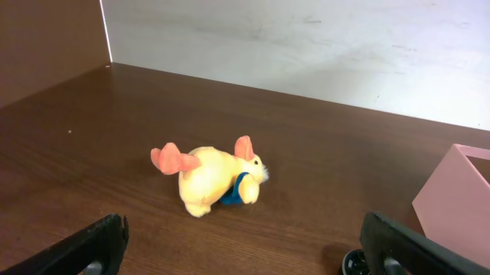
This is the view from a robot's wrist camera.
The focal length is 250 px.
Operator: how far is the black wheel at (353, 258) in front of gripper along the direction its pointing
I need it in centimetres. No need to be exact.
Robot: 9
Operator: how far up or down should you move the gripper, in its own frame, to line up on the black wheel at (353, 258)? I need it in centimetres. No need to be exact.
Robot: 14 down
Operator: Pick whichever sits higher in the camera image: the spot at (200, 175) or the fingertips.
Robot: the spot at (200, 175)
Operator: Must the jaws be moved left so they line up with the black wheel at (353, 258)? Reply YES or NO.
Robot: NO
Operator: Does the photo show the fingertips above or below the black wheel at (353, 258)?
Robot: above
